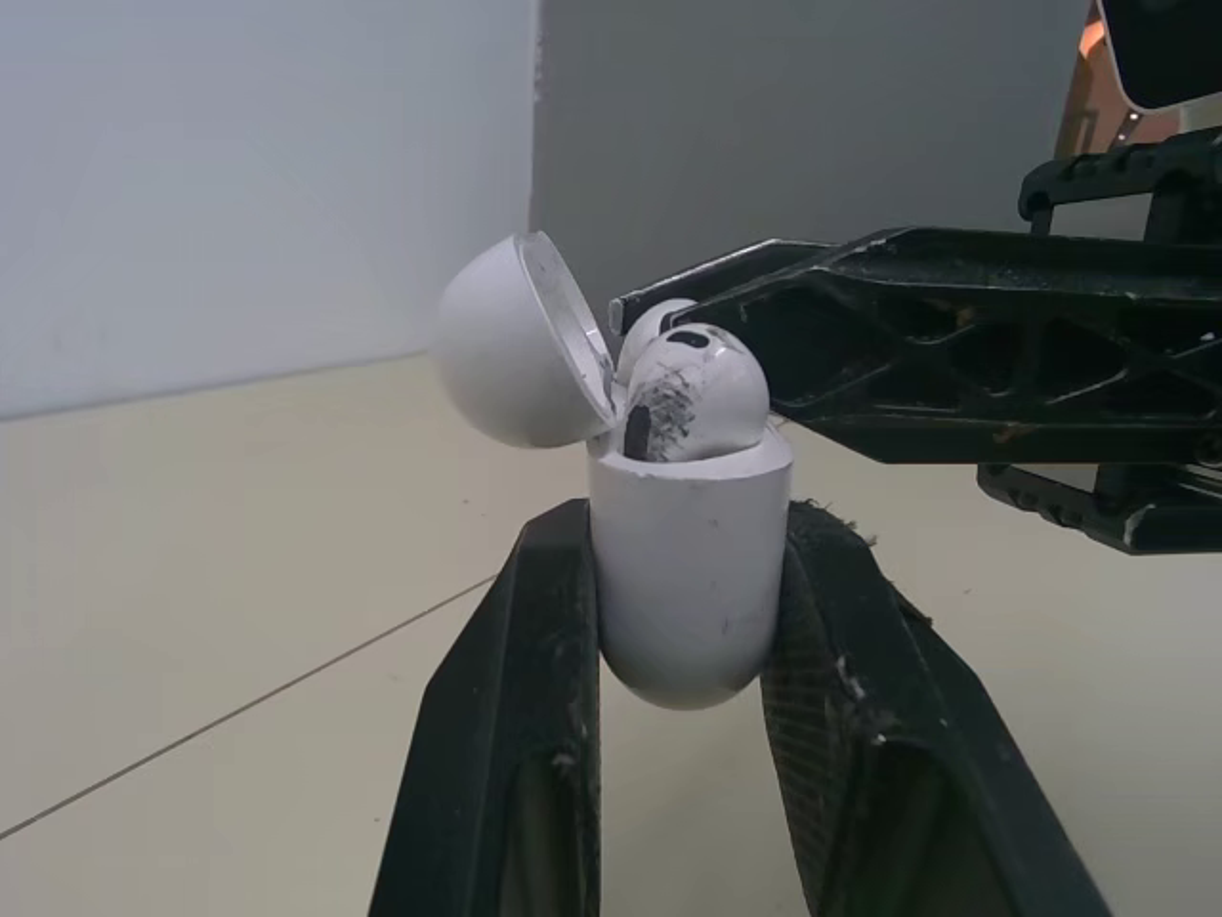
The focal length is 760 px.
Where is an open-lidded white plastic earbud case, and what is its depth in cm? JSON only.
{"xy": [690, 533], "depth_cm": 6.8}
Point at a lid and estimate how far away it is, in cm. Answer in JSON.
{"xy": [520, 348], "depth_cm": 6.8}
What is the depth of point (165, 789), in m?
0.216
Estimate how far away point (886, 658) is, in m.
0.063
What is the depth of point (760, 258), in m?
0.084
